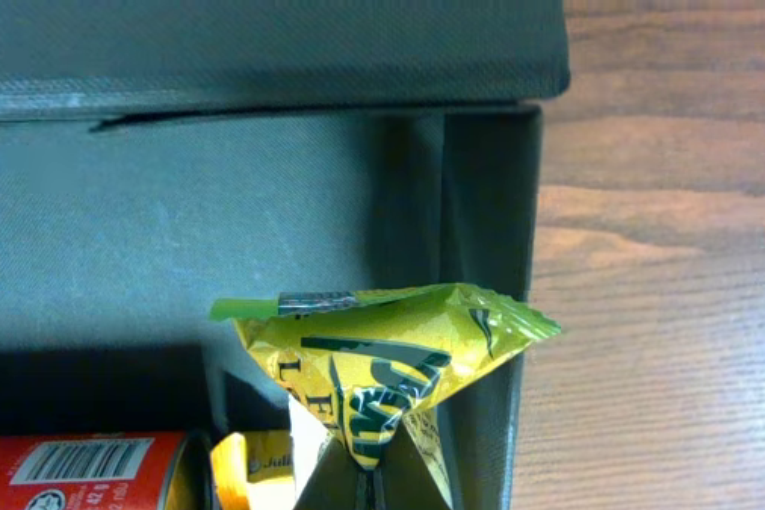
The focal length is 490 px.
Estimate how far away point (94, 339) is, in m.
0.176
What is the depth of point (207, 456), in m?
0.179
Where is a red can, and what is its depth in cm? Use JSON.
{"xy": [70, 489], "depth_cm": 14.5}
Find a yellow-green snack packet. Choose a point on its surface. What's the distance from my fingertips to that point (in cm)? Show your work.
Where the fingertips would meet: pixel (361, 450), depth ~ 9.5 cm
Yellow-green snack packet: pixel (372, 353), depth ~ 8.1 cm
Ahead = object depth - fingertip depth = 8.1 - 9.5 = -1.4 cm
Right of the fingertips ~ 0.2 cm
Down from the fingertips ~ -2.1 cm
Distance = sqrt(ahead**2 + right**2 + down**2) = sqrt((-1.4)**2 + 0.2**2 + (-2.1)**2) = 2.5 cm
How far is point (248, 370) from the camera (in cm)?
18.3
